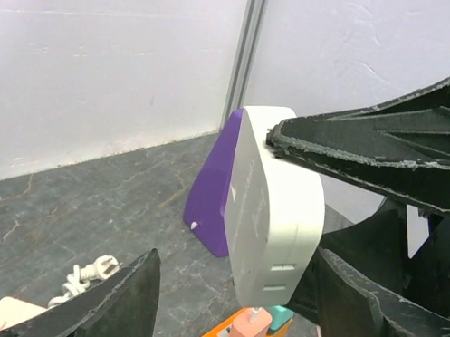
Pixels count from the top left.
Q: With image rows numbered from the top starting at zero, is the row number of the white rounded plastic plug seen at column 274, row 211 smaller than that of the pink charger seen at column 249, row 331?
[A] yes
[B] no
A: [A] yes
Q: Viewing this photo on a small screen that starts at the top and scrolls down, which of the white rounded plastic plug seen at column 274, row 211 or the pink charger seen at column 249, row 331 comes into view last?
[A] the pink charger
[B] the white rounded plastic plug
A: [A] the pink charger
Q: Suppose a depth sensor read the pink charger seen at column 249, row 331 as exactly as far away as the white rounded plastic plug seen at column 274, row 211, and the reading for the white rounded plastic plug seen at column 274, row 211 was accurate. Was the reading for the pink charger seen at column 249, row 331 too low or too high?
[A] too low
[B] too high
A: [A] too low
